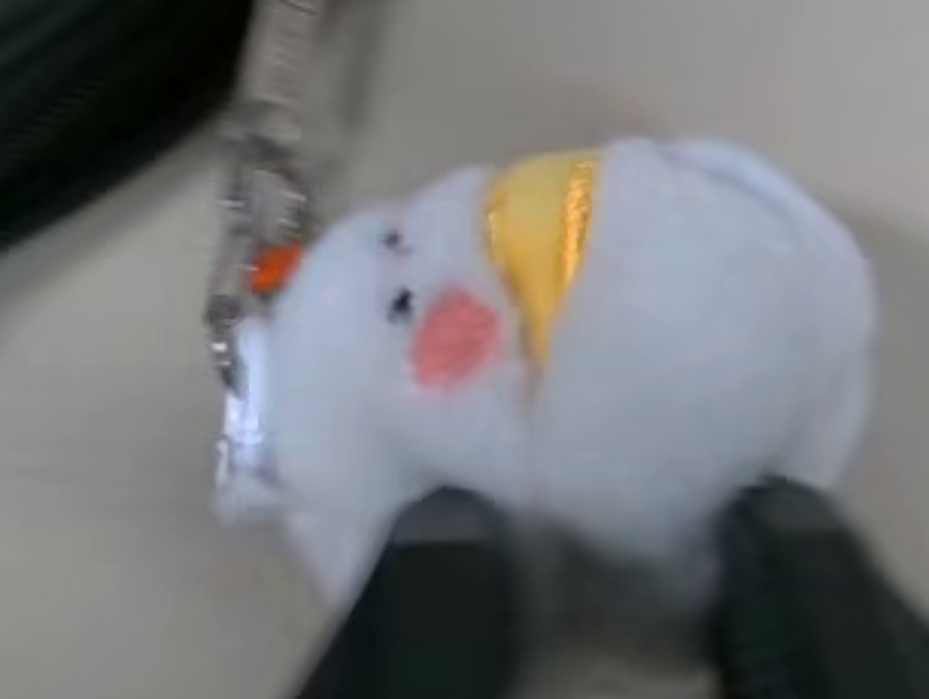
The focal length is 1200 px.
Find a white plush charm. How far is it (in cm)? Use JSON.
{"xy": [611, 335], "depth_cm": 8.7}
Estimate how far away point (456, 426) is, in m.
0.09
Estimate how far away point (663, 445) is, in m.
0.09
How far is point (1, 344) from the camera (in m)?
0.13
